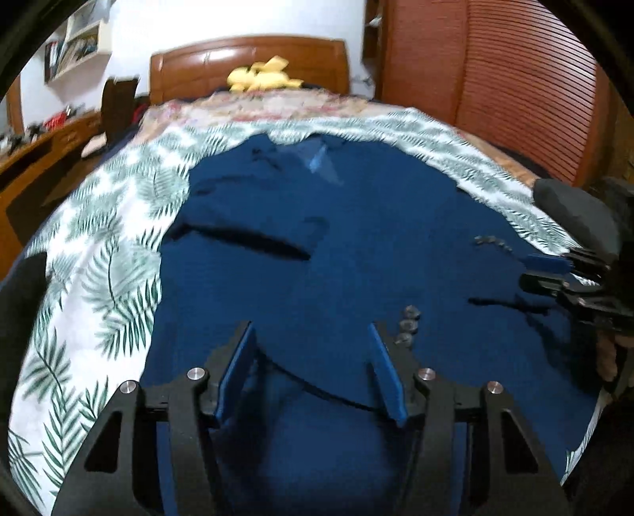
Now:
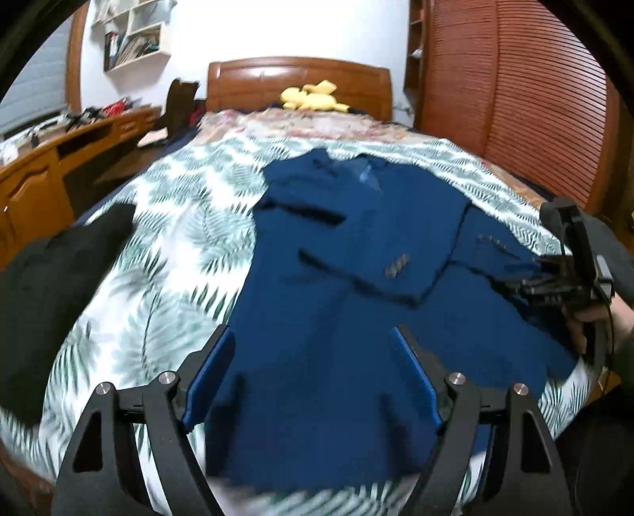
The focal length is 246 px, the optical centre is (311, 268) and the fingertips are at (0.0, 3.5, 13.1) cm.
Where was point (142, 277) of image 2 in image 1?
[45, 370]
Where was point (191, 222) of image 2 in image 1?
[91, 276]
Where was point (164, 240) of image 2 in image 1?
[61, 311]
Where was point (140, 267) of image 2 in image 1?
[41, 356]
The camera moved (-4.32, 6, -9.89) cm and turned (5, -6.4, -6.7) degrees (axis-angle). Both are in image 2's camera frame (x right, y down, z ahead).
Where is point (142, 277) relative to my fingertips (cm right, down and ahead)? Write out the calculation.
Same point in image 1: (45, 370)
Lens distortion: too large to triangulate
Depth ≈ 21.1 cm
Right of the camera ≈ -17.6 cm
Down from the camera ≈ 0.9 cm
From the fingertips = (right, down, depth) - fingertips = (-17.6, 0.9, 21.1) - (0.0, 3.5, 13.1) = (-17.6, -2.6, 8.0) cm
Between the fingers? no
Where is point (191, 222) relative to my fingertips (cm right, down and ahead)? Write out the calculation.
Same point in image 1: (91, 276)
Lens distortion: too large to triangulate
Depth ≈ 31.1 cm
Right of the camera ≈ -16.9 cm
Down from the camera ≈ -6.5 cm
From the fingertips = (right, down, depth) - fingertips = (-16.9, -6.5, 31.1) - (0.0, 3.5, 13.1) = (-16.9, -10.0, 18.0) cm
Between the fingers? no
